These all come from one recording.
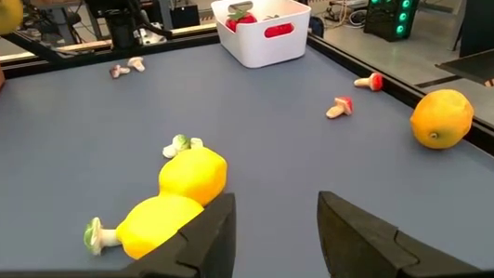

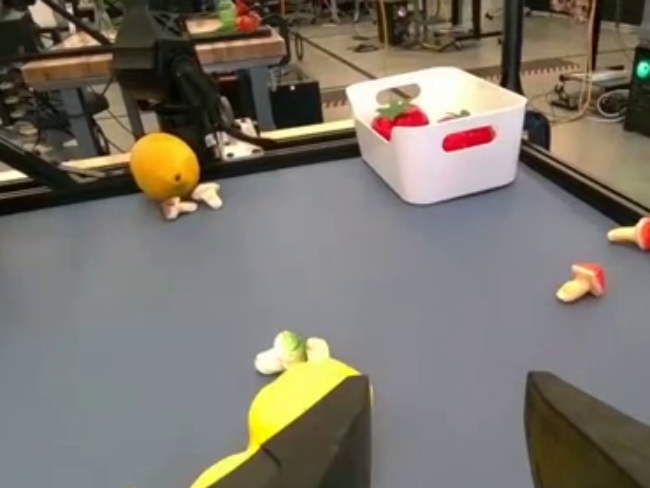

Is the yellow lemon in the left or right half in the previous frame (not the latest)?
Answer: right
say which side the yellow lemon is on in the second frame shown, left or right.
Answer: left
